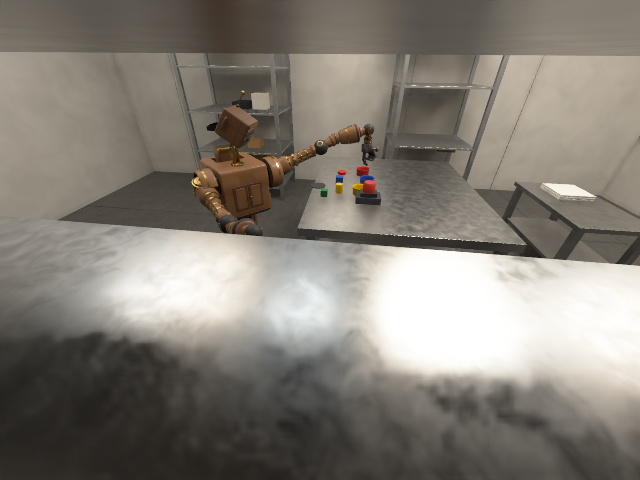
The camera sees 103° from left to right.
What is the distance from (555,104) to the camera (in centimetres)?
357.0

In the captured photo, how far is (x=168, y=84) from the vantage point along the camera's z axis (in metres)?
4.043

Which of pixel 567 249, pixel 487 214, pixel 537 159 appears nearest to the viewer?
pixel 487 214

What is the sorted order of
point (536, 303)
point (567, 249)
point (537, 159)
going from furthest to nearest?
1. point (537, 159)
2. point (567, 249)
3. point (536, 303)

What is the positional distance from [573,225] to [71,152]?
5.650 meters

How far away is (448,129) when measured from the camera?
12.815 feet

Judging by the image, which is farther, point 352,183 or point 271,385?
point 352,183

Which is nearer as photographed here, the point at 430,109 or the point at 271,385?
the point at 271,385

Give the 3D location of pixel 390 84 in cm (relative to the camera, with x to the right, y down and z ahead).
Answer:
(101.5, -223.9, 368.0)

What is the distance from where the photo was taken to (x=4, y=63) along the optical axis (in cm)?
271.7

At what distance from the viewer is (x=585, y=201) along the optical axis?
2.380m

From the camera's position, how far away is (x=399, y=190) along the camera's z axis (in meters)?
2.069

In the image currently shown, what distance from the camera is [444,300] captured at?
0.604 m

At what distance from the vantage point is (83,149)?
3583 mm

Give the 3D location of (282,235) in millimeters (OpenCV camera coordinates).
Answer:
(-451, -54, 3076)

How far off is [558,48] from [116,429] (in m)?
0.827

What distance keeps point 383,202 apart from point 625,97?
14.050ft

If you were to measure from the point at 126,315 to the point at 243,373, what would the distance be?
0.313 metres

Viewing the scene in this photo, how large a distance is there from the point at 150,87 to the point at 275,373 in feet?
17.193

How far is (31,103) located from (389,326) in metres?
4.612

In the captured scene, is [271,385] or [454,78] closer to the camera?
[271,385]

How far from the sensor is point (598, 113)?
3.567m

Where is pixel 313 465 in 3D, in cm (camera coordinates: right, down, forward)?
(-0.9, 31.0, 35.1)
